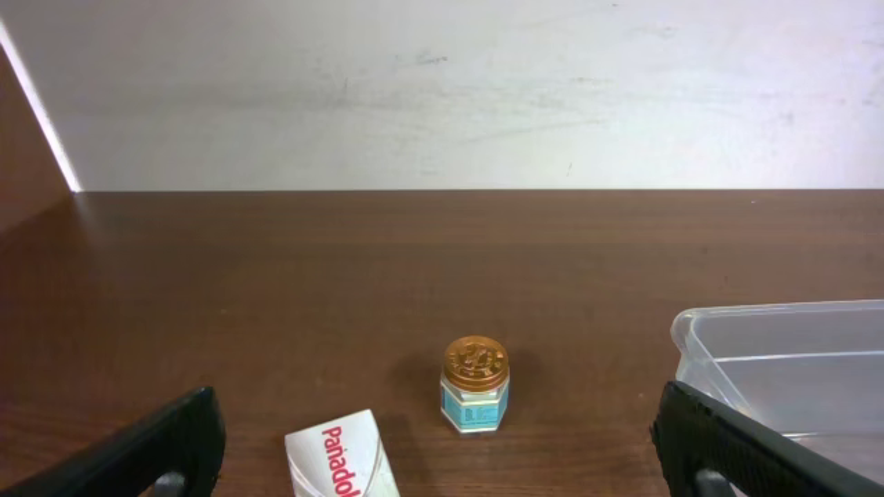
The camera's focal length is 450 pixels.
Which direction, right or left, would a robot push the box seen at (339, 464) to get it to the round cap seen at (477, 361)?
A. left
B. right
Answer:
B. right
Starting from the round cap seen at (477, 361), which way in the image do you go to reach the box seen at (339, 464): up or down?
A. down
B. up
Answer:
A. down
